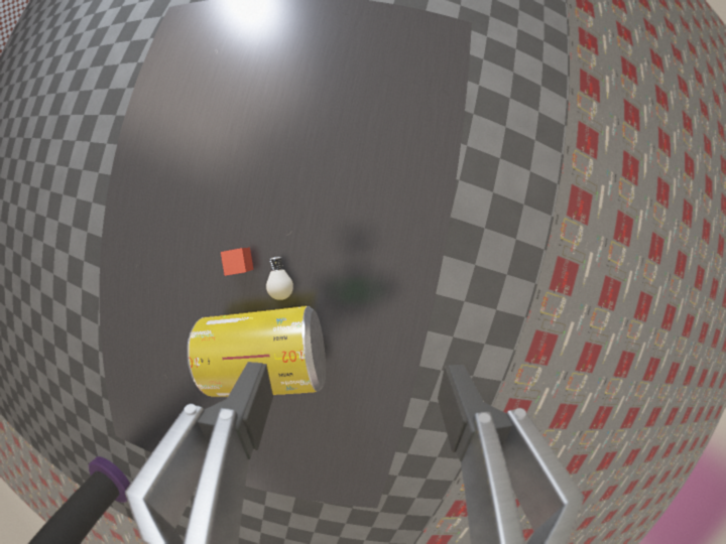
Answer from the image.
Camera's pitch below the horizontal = 84 deg
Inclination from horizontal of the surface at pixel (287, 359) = 10 deg
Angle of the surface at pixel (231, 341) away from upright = 52 deg
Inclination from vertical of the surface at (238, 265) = 89 deg
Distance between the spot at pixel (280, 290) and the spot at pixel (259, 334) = 2 inches
